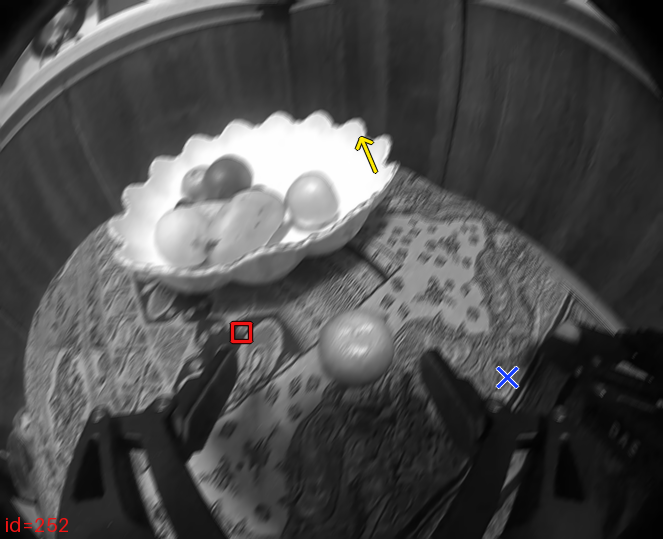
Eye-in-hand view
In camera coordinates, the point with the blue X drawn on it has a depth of 0.137 m.
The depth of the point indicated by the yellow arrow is 0.244 m.
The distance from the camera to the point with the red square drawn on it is 0.177 m.
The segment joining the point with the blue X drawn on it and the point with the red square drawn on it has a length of 0.195 m.
